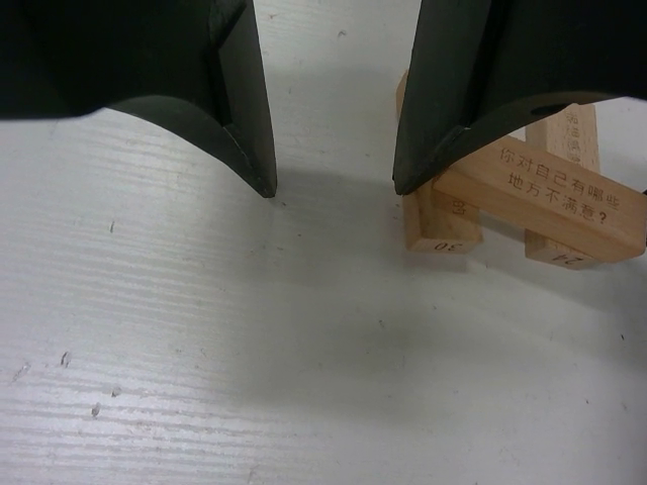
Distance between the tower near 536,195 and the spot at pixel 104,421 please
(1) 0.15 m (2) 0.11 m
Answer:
(1) 0.15 m
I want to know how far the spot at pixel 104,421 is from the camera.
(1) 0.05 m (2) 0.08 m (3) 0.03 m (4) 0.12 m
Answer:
(4) 0.12 m
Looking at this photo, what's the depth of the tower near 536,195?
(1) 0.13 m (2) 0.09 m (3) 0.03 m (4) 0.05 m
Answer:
(1) 0.13 m
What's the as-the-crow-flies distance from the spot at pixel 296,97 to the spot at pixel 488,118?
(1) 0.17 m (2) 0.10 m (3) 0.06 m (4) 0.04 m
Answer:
(2) 0.10 m
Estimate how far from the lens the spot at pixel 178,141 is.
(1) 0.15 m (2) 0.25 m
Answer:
(1) 0.15 m
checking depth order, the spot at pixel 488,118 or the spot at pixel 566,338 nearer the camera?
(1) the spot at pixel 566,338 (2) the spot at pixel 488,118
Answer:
(2) the spot at pixel 488,118
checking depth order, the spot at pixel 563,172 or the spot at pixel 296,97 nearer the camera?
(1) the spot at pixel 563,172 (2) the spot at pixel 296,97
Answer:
(1) the spot at pixel 563,172
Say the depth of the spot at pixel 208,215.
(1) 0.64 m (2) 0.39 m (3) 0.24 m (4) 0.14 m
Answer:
(4) 0.14 m
